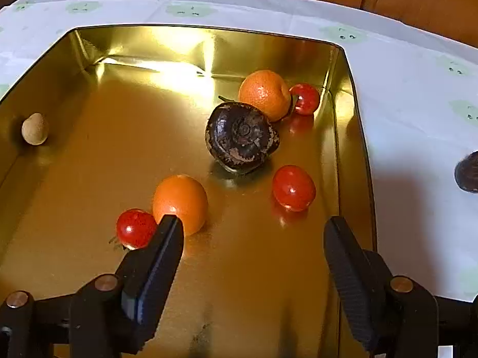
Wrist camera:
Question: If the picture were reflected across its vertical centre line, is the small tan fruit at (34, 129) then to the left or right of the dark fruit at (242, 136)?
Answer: Right.

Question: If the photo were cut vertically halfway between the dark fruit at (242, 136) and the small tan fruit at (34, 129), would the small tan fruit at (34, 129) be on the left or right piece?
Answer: Left.

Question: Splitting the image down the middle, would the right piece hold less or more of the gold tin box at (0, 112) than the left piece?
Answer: Less.

